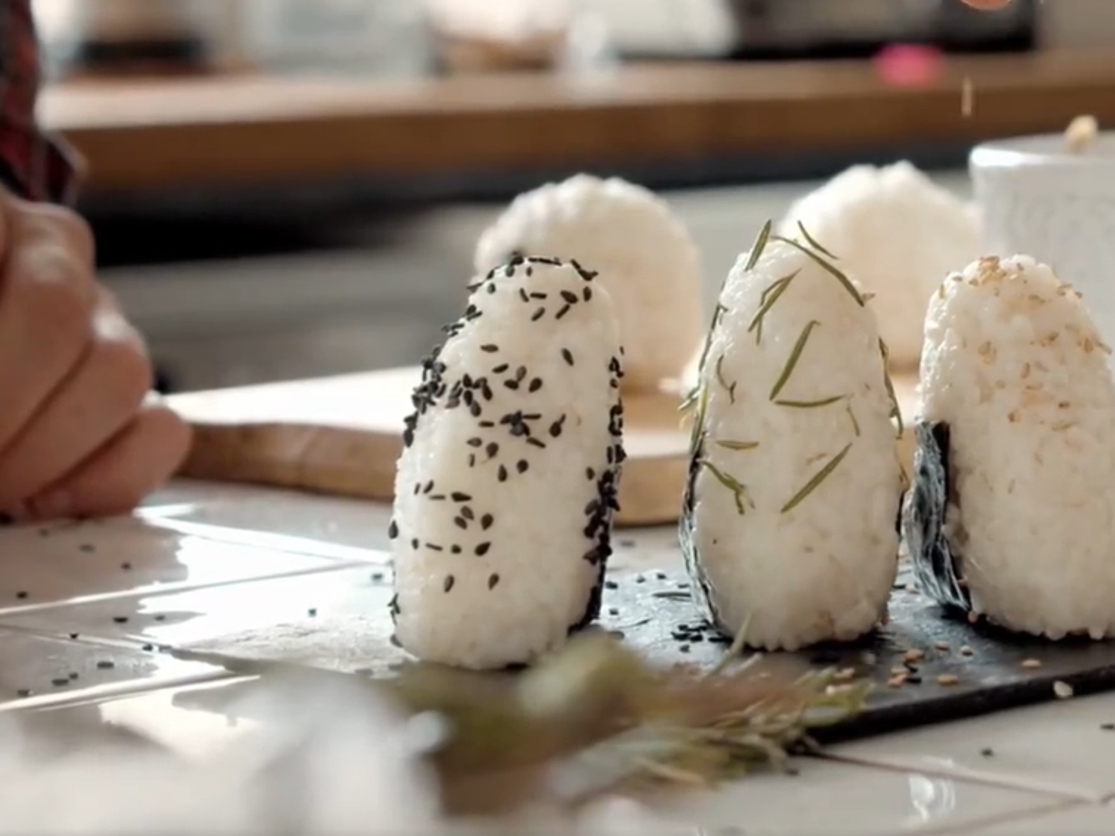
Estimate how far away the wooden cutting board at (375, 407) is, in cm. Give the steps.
Endpoints: (191, 444), (909, 449)
Actual span: about 18.6 cm
Span in pixels = sqrt((909 - 191)^2 + (449 - 444)^2) = 718 px
Focal length: about 3440 px
Depth = focal length * actual span / span in pixels = 3440 * 18.6 / 718 = 89.1 cm
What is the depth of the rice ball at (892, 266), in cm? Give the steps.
Endpoints: (790, 207), (917, 363)
Actual span: about 5.6 cm
Span in pixels = sqrt((917 - 790)^2 + (363 - 207)^2) = 201 px
Depth = focal length * actual span / span in pixels = 3440 * 5.6 / 201 = 95.8 cm
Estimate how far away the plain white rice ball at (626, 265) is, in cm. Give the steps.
Endpoints: (507, 207), (697, 347)
Actual span: about 6.5 cm
Span in pixels = sqrt((697 - 507)^2 + (347 - 207)^2) = 236 px
Depth = focal length * actual span / span in pixels = 3440 * 6.5 / 236 = 94.7 cm
